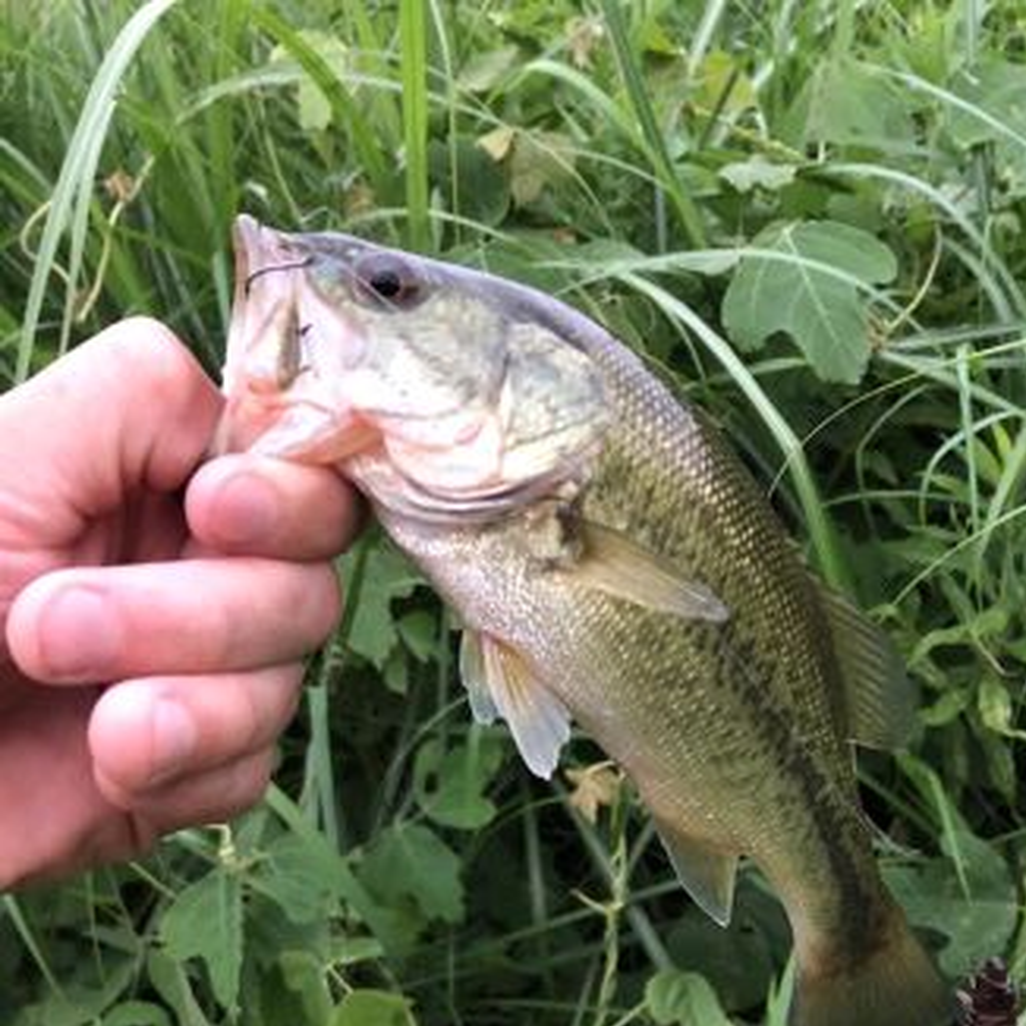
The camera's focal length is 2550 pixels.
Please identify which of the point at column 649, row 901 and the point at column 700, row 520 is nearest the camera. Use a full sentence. Of the point at column 649, row 901 and the point at column 700, row 520, the camera is closer to the point at column 700, row 520.
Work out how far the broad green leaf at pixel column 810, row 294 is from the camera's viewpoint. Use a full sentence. The camera sees the broad green leaf at pixel column 810, row 294 at a depth of 0.883 m.
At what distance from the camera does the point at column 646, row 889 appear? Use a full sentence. The point at column 646, row 889 sits 0.930 m from the camera.
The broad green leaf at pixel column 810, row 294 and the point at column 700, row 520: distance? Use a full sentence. Taking depth into account, the broad green leaf at pixel column 810, row 294 and the point at column 700, row 520 are 0.212 m apart.
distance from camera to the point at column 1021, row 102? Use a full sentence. In camera coordinates, the point at column 1021, row 102 has a depth of 0.945 m.
